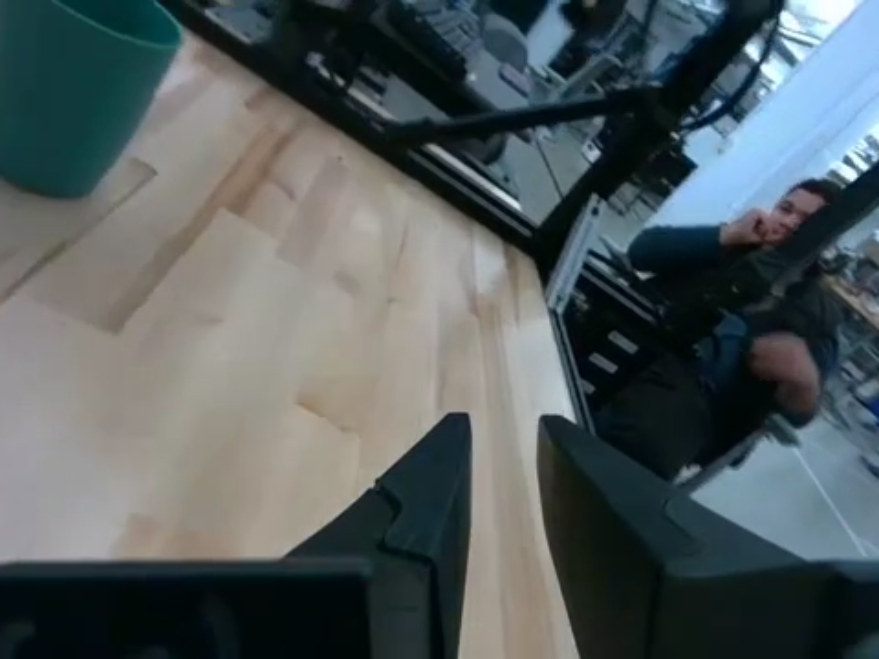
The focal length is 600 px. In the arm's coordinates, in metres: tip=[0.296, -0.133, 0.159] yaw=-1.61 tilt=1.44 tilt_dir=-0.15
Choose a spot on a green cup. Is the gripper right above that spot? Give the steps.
Green cup: pixel (77, 55)
Going straight down, the gripper lands: below the picture
Error right in the picture ≈ -0.167 m
Error up in the picture ≈ 0.200 m
Picture right, in the arm's axes = (cos(yaw), sin(yaw)) = (cos(-1.61), sin(-1.61)) = (-0.039, -0.999)
Picture up, in the arm's axes = (-sin(yaw), cos(yaw)) = (0.999, -0.039)
Move = error right × picture right + error up × picture up = -0.167 × (-0.039, -0.999) + 0.200 × (0.999, -0.039) = (0.206, 0.159) m
New position = tip + move = (0.296, -0.133) + (0.206, 0.159) = (0.502, 0.026) m
Distance to move = √(0.206² + 0.159²) = 0.260 m
Lined up (within 0.02 m)? 0.260 ≥ 0.02, so no
